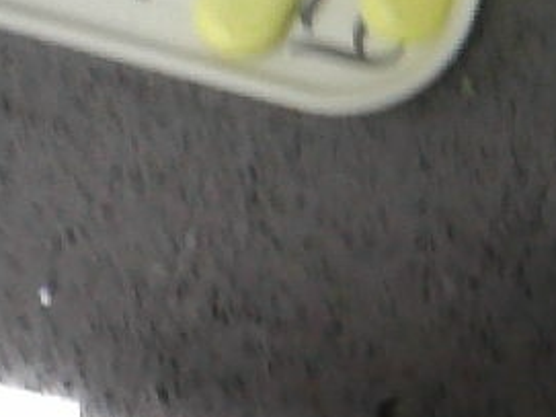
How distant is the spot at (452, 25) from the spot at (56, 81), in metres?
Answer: About 0.095 m.
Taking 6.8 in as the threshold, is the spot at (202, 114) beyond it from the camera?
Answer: Yes.
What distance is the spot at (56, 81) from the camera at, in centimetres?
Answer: About 24.6 cm.
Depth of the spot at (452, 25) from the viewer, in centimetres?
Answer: About 24.2 cm.
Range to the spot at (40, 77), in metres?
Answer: About 0.246 m.
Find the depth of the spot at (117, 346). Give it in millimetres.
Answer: About 243 mm.
